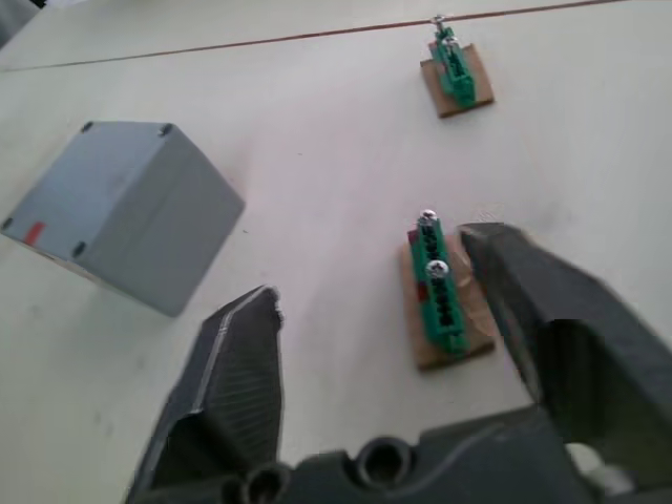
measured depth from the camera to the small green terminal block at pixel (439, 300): 130 mm
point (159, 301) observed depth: 180 mm
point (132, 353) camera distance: 187 mm
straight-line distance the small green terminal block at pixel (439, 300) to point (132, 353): 142 mm
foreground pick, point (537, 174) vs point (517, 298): point (517, 298)
